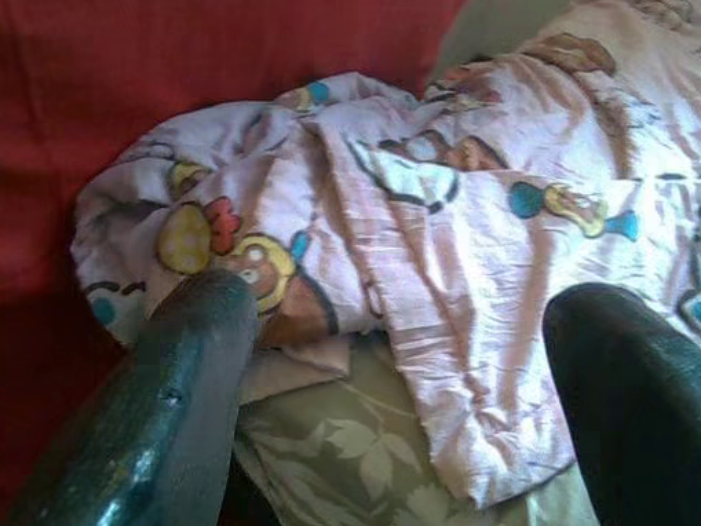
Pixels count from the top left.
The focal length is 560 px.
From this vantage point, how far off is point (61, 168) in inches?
About 20.6 in
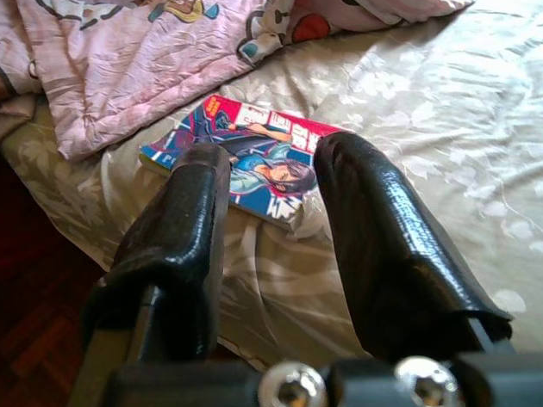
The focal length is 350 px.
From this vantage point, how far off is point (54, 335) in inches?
About 30.3 in
